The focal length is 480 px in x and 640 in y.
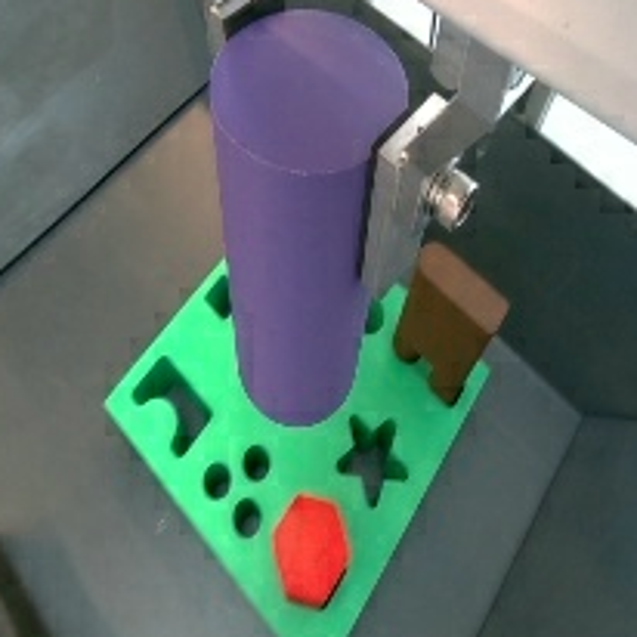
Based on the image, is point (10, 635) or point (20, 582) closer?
point (10, 635)

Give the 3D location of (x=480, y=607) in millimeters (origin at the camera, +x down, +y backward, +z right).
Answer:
(174, -399, 130)

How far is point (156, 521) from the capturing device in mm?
407

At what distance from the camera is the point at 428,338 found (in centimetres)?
36.8

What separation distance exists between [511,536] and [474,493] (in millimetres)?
38

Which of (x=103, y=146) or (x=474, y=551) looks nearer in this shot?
(x=474, y=551)

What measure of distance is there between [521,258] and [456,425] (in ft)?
0.419

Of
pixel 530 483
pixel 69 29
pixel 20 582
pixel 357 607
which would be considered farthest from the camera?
pixel 69 29

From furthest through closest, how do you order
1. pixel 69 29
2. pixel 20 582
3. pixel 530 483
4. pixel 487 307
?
pixel 69 29
pixel 530 483
pixel 20 582
pixel 487 307

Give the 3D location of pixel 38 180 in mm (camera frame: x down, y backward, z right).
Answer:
(-108, -485, -294)

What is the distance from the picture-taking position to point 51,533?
39.8cm

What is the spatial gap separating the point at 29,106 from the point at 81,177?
7.2 centimetres

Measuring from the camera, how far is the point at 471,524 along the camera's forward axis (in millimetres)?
421

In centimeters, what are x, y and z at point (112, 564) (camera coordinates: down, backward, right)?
(15.2, -39.4, -16.9)

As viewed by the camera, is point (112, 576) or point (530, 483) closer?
point (112, 576)

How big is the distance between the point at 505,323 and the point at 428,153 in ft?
1.312

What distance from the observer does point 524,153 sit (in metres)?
0.385

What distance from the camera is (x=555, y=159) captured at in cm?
37.1

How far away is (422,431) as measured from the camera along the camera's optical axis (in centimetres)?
39.5

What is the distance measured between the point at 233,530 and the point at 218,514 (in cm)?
1.5

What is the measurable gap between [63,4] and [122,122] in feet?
0.347

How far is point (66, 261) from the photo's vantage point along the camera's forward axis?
488 millimetres

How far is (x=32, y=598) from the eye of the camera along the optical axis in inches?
15.02
